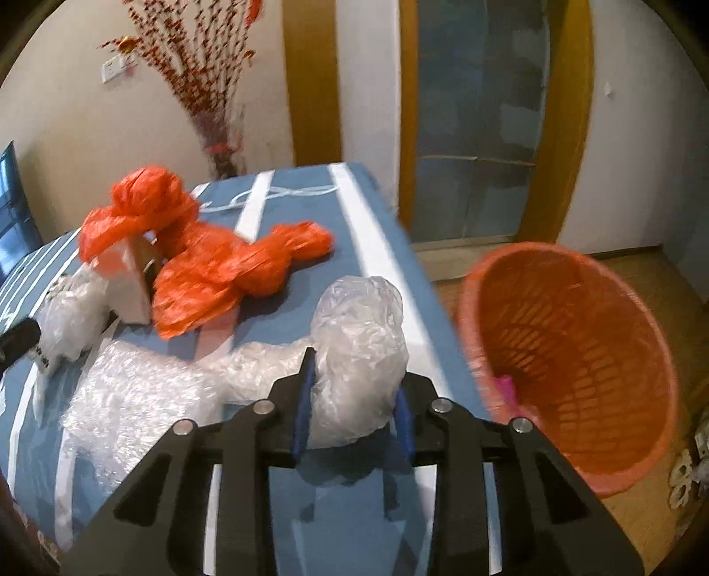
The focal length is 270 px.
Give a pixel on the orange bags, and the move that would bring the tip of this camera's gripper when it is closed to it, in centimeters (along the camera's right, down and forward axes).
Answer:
(221, 265), offset (-9.4, -5.3, 4.8)

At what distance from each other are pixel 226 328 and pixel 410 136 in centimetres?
87.1

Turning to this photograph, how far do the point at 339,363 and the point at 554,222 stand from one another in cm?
160.3

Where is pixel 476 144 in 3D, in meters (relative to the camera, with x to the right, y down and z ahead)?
(0.624, -0.730, 1.128)

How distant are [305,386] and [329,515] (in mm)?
72

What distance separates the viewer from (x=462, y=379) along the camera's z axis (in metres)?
0.15

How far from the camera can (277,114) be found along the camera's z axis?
697 mm

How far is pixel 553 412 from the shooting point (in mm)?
313

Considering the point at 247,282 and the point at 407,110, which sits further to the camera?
the point at 407,110

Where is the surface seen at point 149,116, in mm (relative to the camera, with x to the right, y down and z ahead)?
(-681, -578, 575)

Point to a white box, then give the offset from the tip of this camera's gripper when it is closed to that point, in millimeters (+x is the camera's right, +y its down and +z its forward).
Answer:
(129, 283), offset (-180, -41, 35)

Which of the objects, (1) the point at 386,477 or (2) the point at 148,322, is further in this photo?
(2) the point at 148,322

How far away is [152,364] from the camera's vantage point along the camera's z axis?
0.391 feet

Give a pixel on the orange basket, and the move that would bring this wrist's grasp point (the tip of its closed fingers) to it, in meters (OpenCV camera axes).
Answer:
(571, 354), offset (0.315, 0.057, 0.160)

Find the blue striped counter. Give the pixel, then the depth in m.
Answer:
(354, 208), 0.317 m

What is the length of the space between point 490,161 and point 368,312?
1475mm

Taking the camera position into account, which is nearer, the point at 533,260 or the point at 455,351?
the point at 455,351

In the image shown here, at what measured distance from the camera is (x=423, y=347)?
16.8cm

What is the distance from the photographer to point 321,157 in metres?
0.81

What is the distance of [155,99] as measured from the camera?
21.46 inches

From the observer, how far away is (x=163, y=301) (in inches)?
5.82
